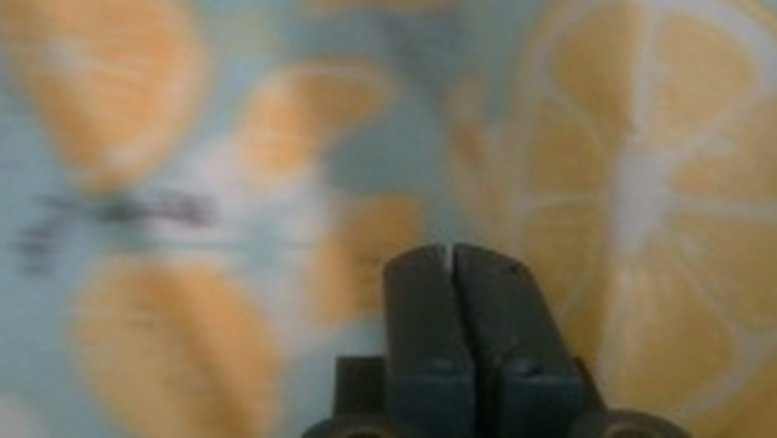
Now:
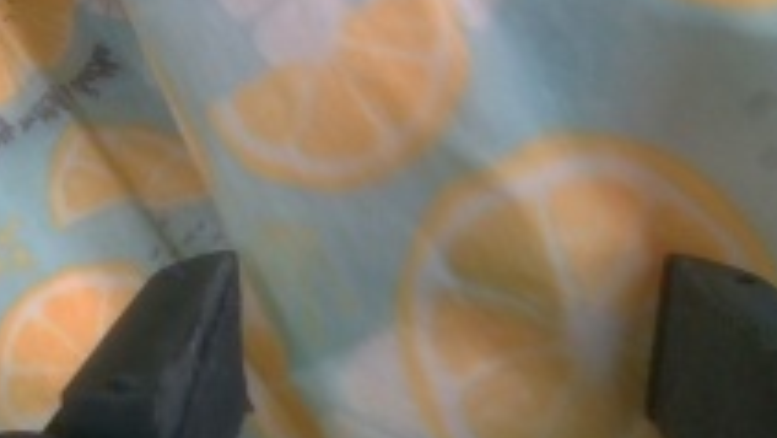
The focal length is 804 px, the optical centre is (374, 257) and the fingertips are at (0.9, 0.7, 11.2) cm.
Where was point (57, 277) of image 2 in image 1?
[305, 60]
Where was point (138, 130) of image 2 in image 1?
out of view
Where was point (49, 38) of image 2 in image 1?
out of view
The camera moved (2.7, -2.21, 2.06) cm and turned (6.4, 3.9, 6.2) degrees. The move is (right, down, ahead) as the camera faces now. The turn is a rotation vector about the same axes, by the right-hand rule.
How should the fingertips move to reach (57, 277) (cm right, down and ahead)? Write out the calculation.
Same point in image 1: (305, 60)
Lens distortion: small
Without the rotation = (305, 60) rotated by (-6.4, -3.9, -6.2) degrees = (236, 163)
Parallax in x = 236 - 57 = 179 px
Pixels from centre = 236 - 374 = -138 px
Depth = (focal length × move right - pixels from centre × move ahead) / parallax = (804 × 2.7 - (-138) × 2.06) / 179 = (2170.8 - (-284.28)) / 179 = 2455.08 / 179 = 13.7 cm
Right of the camera = (x - centre x) × depth / focal length = (57 - 374) × 13.7 / 804 = -5.4 cm
Down from the camera = (y - centre y) × depth / focal length = (277 - 257) × 13.7 / 804 = 0.3 cm
From the fingertips = (right, down, depth) - fingertips = (-5.4, 0.3, 13.7) - (0.9, 0.7, 11.2) = (-6.3, -0.4, 2.5) cm
Is that point where the fingertips would close? no
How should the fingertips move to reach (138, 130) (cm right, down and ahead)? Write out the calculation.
Same point in image 1: out of view, so can't triangulate
Estimated depth ≈ 14.7 cm
Right of the camera = (x - centre x) × depth / focal length = (138 - 374) × 14.7 / 804 = -4.3 cm
Down from the camera = (y - centre y) × depth / focal length = (130 - 257) × 14.7 / 804 = -2.3 cm
From the fingertips = (right, down, depth) - fingertips = (-4.3, -2.3, 14.7) - (0.9, 0.7, 11.2) = (-5.2, -3.0, 3.5) cm
Is that point where the fingertips would close? no
